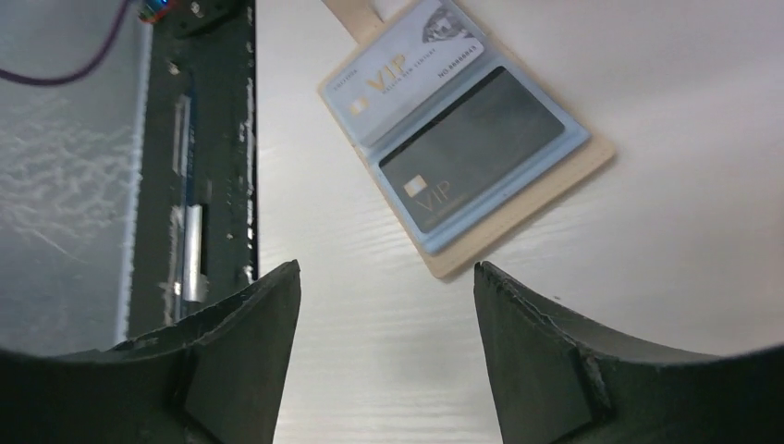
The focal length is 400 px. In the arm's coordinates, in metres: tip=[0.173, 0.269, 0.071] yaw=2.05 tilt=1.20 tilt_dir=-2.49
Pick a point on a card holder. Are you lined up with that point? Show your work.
Card holder: pixel (471, 159)
Going straight down, the gripper lands at: (436, 287)
Error right in the picture ≈ 0.024 m
Error up in the picture ≈ 0.064 m
Picture right, in the arm's axes = (cos(yaw), sin(yaw)) = (cos(2.05), sin(2.05)) = (-0.461, 0.887)
Picture up, in the arm's axes = (-sin(yaw), cos(yaw)) = (-0.887, -0.461)
Move = error right × picture right + error up × picture up = 0.024 × (-0.461, 0.887) + 0.064 × (-0.887, -0.461) = (-0.068, -0.008) m
Target = tip + move = (0.173, 0.269) + (-0.068, -0.008) = (0.105, 0.261) m
Length of the move = √((-0.068)² + (-0.008)²) = 0.068 m
Lined up (within 0.02 m)? 0.068 ≥ 0.02, so no
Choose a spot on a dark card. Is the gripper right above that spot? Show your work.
Dark card: pixel (496, 125)
Going straight down, the gripper lands at: (436, 287)
Error right in the picture ≈ 0.038 m
Error up in the picture ≈ 0.080 m
Picture right, in the arm's axes = (cos(yaw), sin(yaw)) = (cos(2.05), sin(2.05)) = (-0.461, 0.887)
Picture up, in the arm's axes = (-sin(yaw), cos(yaw)) = (-0.887, -0.461)
Move = error right × picture right + error up × picture up = 0.038 × (-0.461, 0.887) + 0.080 × (-0.887, -0.461) = (-0.088, -0.003) m
Target = tip + move = (0.173, 0.269) + (-0.088, -0.003) = (0.085, 0.266) m
Length of the move = √((-0.088)² + (-0.003)²) = 0.088 m
Lined up (within 0.02 m)? 0.088 ≥ 0.02, so no
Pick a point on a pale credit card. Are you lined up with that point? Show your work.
Pale credit card: pixel (428, 46)
Going straight down, the gripper lands at: (436, 287)
Error right in the picture ≈ 0.004 m
Error up in the picture ≈ 0.138 m
Picture right, in the arm's axes = (cos(yaw), sin(yaw)) = (cos(2.05), sin(2.05)) = (-0.461, 0.887)
Picture up, in the arm's axes = (-sin(yaw), cos(yaw)) = (-0.887, -0.461)
Move = error right × picture right + error up × picture up = 0.004 × (-0.461, 0.887) + 0.138 × (-0.887, -0.461) = (-0.124, -0.060) m
Target = tip + move = (0.173, 0.269) + (-0.124, -0.060) = (0.049, 0.209) m
Length of the move = √((-0.124)² + (-0.060)²) = 0.138 m
Lined up (within 0.02 m)? 0.138 ≥ 0.02, so no
